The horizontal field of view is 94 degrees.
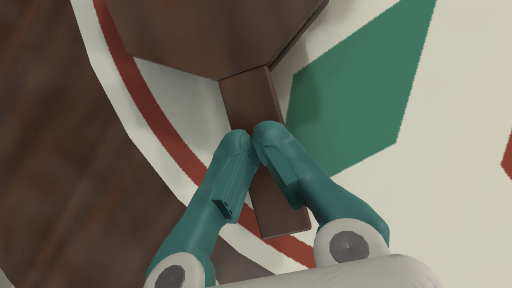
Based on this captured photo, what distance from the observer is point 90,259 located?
19.3 cm

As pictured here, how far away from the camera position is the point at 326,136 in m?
0.159

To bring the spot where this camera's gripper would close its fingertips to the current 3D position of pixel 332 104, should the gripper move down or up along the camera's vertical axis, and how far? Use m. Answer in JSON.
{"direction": "up", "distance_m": 0.025}

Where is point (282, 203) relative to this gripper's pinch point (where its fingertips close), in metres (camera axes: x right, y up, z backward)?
(0.014, -0.032, -0.004)

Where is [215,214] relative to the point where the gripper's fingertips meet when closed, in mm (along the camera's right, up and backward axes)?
(-15, -28, 32)

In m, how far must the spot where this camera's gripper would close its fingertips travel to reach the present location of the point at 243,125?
0.012

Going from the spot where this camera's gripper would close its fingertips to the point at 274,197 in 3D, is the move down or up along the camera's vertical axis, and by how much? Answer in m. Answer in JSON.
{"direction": "down", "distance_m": 0.029}

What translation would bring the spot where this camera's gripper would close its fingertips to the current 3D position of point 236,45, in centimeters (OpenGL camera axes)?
(-1.0, 5.0, -0.3)

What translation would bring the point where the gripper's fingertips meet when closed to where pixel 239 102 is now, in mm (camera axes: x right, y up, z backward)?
(-9, 21, -5)

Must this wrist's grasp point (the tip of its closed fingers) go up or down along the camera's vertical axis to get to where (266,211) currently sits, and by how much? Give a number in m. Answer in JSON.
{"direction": "down", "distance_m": 0.037}

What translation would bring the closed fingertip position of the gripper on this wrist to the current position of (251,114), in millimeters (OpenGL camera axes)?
(-2, 14, -4)

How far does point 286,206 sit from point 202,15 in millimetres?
110

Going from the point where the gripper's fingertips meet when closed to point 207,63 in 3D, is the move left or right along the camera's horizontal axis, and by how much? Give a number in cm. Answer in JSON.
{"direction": "left", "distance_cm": 2.6}

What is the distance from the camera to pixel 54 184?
192 mm

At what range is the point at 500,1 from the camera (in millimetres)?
139

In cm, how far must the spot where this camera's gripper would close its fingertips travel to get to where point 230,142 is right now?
1.9

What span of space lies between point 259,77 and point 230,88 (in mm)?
16

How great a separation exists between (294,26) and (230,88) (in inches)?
1.76

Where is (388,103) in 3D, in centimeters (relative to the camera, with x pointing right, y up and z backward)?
(8.4, 2.6, -15.2)

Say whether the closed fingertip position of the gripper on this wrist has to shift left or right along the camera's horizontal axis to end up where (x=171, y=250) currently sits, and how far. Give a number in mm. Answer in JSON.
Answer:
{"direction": "left", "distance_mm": 28}
